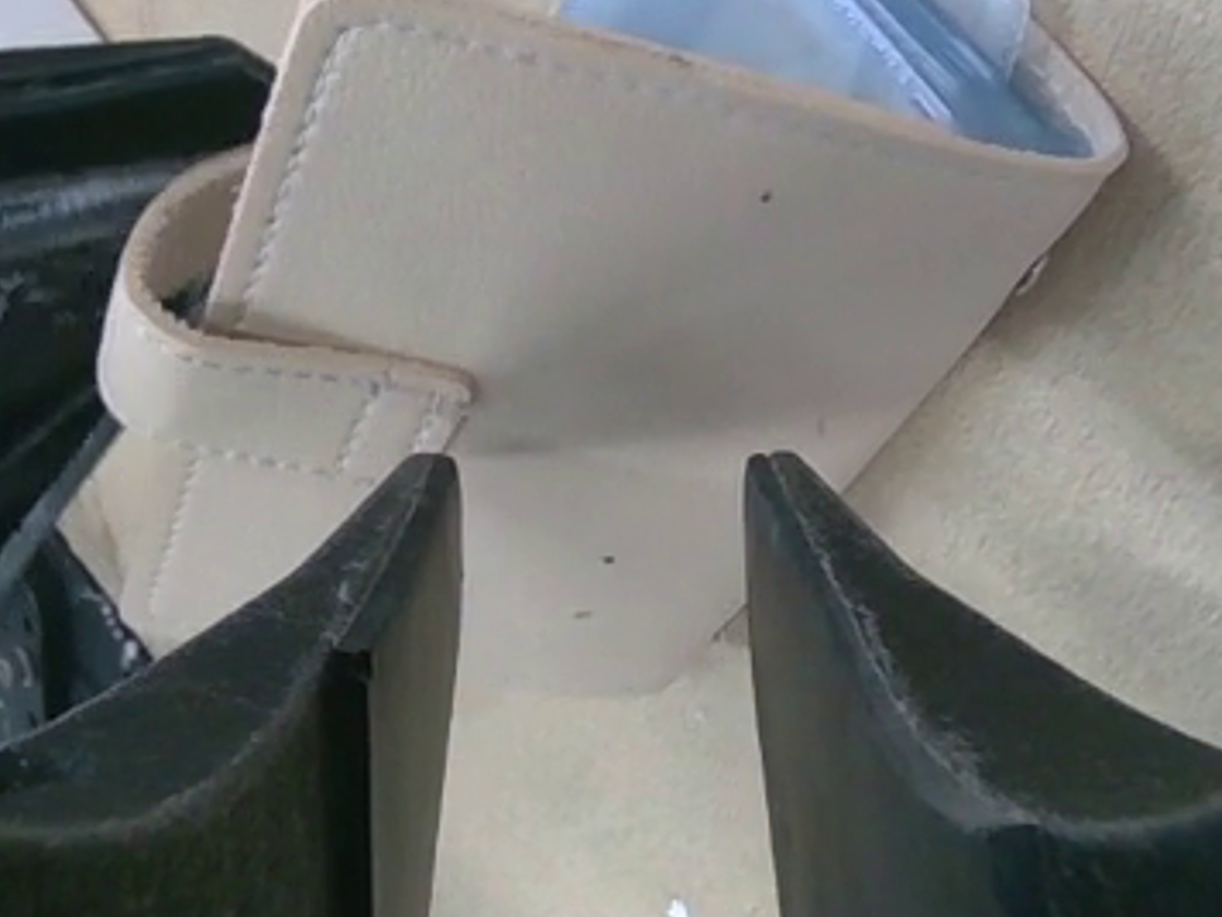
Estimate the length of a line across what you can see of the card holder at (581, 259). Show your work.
True span ≈ 8.3 cm
Opposite edges: (111, 309), (950, 369)
Span in pixels = √((950 - 111)² + (369 - 309)²) = 841 px
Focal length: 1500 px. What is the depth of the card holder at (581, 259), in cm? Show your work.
Distance from the camera = focal length × true span / span in pixels = 1500 × 8.3 / 841 = 14.8 cm
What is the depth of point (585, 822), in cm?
25.5
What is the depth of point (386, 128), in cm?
12.2
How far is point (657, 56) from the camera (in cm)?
12.2
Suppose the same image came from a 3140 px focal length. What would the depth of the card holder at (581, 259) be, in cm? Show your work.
Distance from the camera = focal length × true span / span in pixels = 3140 × 8.3 / 841 = 31.0 cm
